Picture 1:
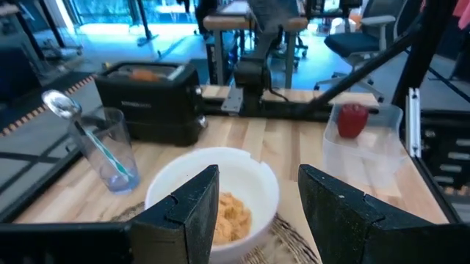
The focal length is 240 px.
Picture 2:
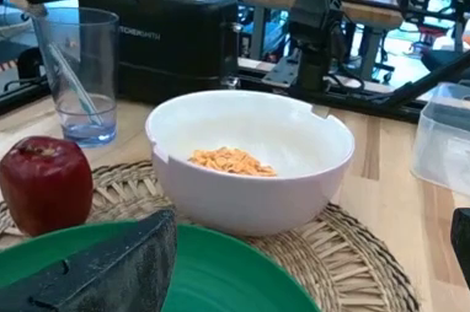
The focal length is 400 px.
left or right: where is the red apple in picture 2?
left
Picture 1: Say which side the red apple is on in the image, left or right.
right
